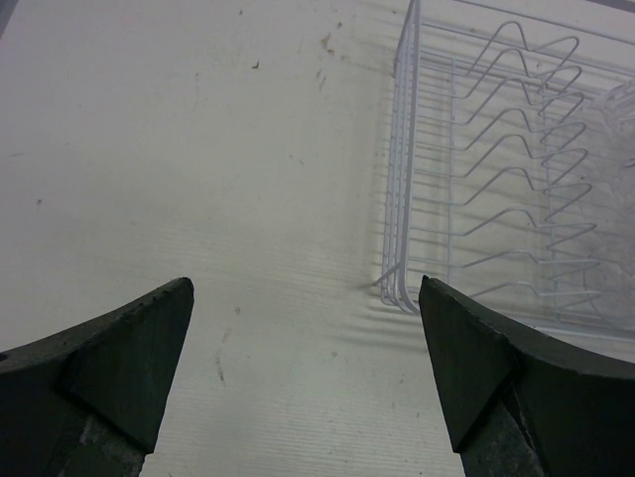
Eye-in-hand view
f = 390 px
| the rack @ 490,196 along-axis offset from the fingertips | 22.4 centimeters. |
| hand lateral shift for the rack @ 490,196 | Right: 18.5 centimeters. |
